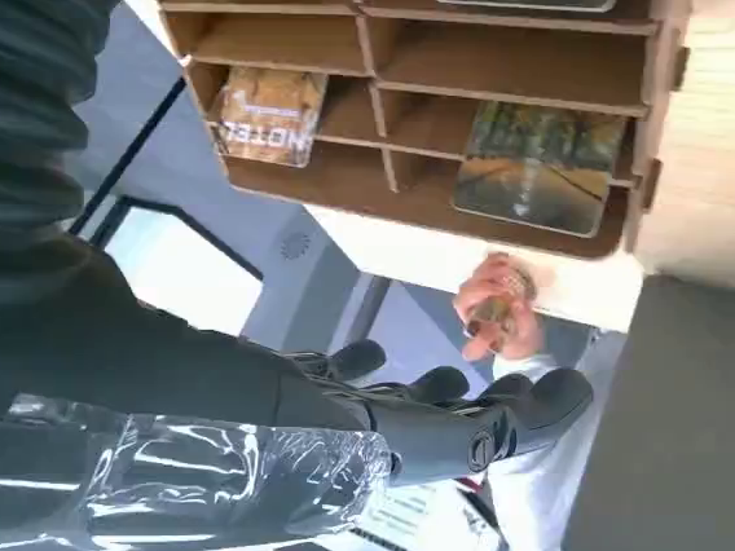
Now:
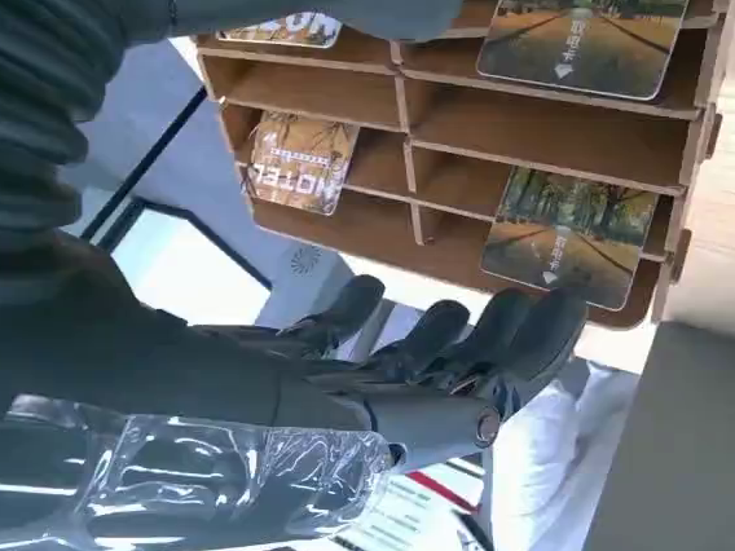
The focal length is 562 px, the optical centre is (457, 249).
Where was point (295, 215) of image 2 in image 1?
[269, 172]
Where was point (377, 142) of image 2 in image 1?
[347, 93]
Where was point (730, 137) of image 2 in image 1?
[700, 75]
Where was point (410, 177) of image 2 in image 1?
[380, 122]
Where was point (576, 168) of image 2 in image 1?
[538, 96]
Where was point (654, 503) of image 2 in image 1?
[645, 450]
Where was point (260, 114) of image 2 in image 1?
[228, 71]
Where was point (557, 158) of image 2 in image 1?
[518, 87]
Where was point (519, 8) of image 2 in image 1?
out of view
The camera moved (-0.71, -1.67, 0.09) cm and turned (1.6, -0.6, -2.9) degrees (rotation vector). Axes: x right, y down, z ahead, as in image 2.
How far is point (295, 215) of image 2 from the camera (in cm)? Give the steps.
In image 1: (269, 172)
Lens distortion: small
Corrected for the turn = (269, 172) rotated by (-1.6, 0.6, 2.9) degrees = (280, 179)
Parallax in y = 179 - 215 = -36 px
Pixels from centre = 179 - 249 = -70 px
Depth = (focal length * move down - pixels from centre * move ahead) / parallax = (562 * (-1.67) - (-70) * 0.09) / (-36) = (-938.54 - (-6.3)) / (-36) = -932.24 / (-36) = 25.9 cm
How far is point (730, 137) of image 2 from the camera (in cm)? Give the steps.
In image 1: (700, 75)
Lens distortion: small
Corrected for the turn = (700, 75) rotated by (-1.6, 0.6, 2.9) degrees = (713, 104)
Parallax in y = 104 - 137 = -33 px
Pixels from centre = 104 - 249 = -145 px
Depth = (focal length * move down - pixels from centre * move ahead) / parallax = (562 * (-1.67) - (-145) * 0.09) / (-33) = (-938.54 - (-13.05)) / (-33) = -925.49 / (-33) = 28.0 cm
